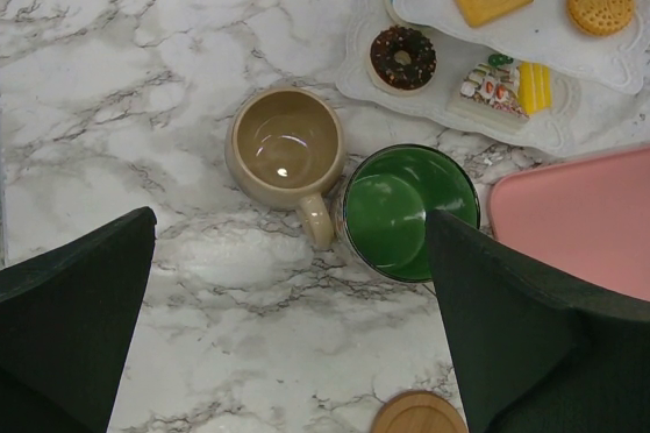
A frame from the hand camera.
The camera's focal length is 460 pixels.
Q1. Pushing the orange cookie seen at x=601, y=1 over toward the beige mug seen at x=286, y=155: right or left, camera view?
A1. Left.

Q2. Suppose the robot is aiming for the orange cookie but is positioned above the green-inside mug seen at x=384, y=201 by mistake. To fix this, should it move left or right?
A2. Right.

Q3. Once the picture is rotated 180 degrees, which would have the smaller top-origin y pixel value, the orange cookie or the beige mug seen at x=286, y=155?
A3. The beige mug.

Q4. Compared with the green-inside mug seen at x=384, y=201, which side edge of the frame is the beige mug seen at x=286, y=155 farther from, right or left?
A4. Right.

